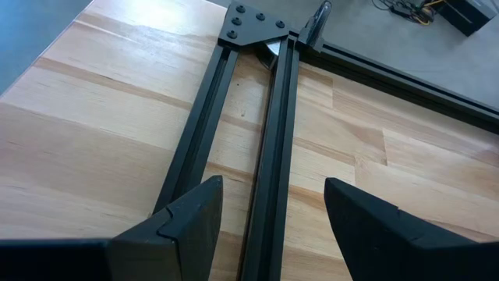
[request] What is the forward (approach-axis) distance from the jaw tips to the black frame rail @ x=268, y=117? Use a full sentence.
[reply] In the pointing direction, the distance still to close between the jaws and the black frame rail @ x=268, y=117 is 3.2 inches.
